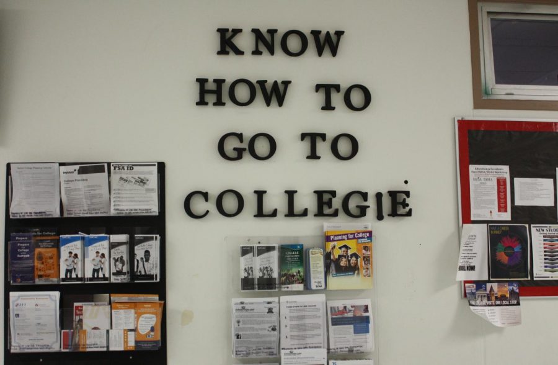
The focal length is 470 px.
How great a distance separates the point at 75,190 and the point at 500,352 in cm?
213

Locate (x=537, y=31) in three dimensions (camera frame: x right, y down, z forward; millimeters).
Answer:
(1373, -803, 2512)

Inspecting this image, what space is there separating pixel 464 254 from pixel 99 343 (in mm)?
1734

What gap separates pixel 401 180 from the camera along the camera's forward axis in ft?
7.47

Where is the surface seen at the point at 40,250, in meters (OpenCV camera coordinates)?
(-1.06, 0.30, 2.11)

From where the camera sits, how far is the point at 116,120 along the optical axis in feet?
7.22

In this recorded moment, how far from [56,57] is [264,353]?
65.7 inches

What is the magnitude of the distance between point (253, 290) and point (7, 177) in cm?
123

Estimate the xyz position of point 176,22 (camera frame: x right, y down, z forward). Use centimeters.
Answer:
(-49, -76, 224)

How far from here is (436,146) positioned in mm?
2309

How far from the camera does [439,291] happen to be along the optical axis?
2264 millimetres

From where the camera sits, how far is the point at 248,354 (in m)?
2.13

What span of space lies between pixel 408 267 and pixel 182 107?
1.31 meters

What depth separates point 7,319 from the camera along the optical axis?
211cm

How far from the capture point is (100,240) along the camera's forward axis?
6.93 feet

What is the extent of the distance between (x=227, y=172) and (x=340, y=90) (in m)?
0.67

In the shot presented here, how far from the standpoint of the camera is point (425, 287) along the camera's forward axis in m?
2.26

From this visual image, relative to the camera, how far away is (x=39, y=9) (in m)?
2.21
